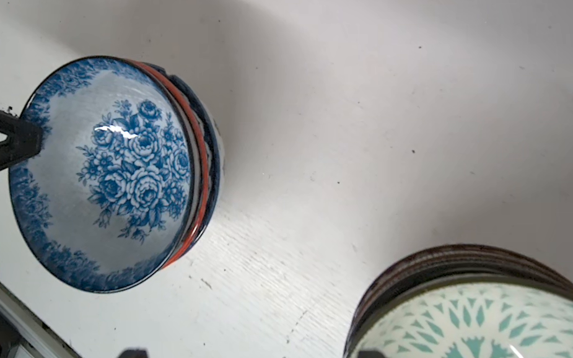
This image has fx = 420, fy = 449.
**depth of the point at <430, 54>
Answer in a sentence.**
From the viewpoint of this photo, the point at <430, 54> is 247 millimetres away.

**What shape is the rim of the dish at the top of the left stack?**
The rim is round.

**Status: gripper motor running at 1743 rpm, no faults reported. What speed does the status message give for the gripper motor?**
1743 rpm

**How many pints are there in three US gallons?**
There are 24 US pints in three US gallons.

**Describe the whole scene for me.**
The camera looks down at a white surface dotted with small dark specks. A stack of dishes topped by a blue floral one sits on the left, and another stack topped by a pale one with green marks is partly cut off at the lower right. Much of the surface between them is empty.

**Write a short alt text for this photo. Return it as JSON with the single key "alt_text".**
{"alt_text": "Two stacks of patterned dishes on a speckled white surface, seen from above"}

